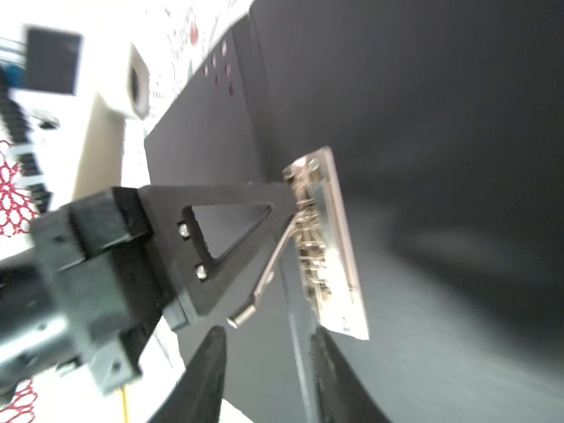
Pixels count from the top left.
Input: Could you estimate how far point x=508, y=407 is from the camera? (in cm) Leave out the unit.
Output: 9.8
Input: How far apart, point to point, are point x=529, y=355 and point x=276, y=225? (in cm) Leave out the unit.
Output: 11.2
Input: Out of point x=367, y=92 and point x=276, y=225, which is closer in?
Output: point x=367, y=92
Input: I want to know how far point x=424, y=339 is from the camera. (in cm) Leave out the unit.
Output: 11.5
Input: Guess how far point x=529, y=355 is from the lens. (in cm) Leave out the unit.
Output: 9.2
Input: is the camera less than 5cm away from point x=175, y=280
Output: no
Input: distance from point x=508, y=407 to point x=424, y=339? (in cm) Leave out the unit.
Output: 3.1
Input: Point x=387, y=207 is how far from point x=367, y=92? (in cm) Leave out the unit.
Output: 5.3
